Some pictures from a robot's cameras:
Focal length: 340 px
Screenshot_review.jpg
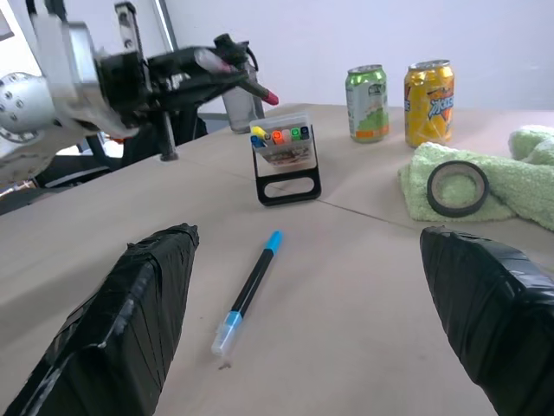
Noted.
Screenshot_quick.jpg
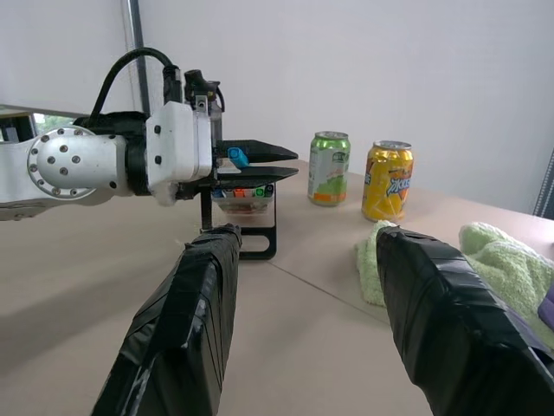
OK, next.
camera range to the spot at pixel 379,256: 9.9 cm.
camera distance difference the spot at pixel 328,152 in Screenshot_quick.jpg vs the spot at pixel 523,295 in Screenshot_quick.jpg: 21.3 cm.
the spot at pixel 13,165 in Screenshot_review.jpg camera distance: 27.7 cm.
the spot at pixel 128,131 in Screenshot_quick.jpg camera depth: 27.2 cm.
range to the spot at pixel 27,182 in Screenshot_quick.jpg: 24.9 cm.
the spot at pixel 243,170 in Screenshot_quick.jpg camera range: 31.4 cm.
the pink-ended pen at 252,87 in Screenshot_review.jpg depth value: 29.1 cm.
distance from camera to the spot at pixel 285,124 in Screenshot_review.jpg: 39.4 cm.
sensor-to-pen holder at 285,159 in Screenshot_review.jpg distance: 41.6 cm.
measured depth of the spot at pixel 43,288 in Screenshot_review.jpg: 36.3 cm.
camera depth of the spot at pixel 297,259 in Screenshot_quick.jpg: 39.2 cm.
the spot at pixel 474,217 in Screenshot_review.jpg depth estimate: 30.7 cm.
